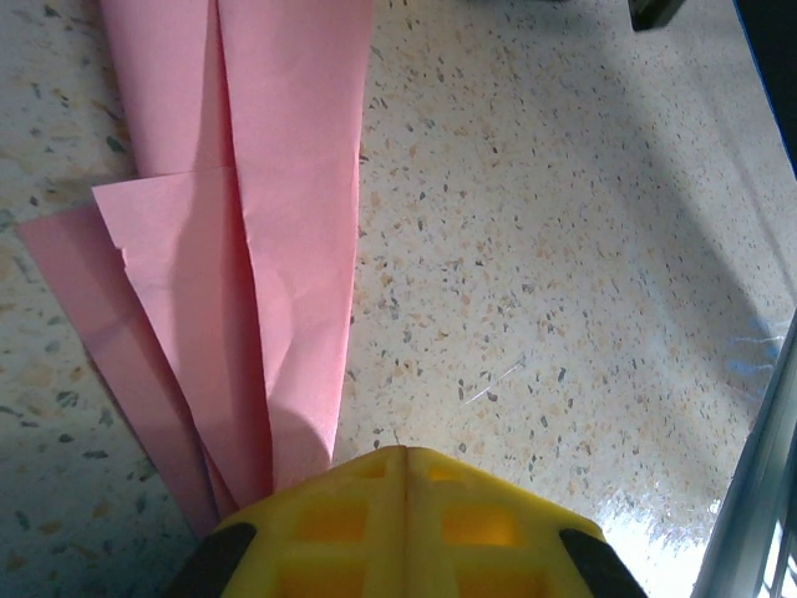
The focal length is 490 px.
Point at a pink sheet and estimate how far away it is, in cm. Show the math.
Position in the image: (233, 233)
Edges: (31, 249), (353, 271)
Span in the image = √((353 − 31)² + (271 − 249)²) = 323 px
True span ≈ 5.4 cm
Depth = focal length × true span / span in the image = 490 × 5.4 / 323 = 8.2 cm
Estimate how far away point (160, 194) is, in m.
0.080
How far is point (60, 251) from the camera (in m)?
0.073
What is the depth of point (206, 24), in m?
0.088
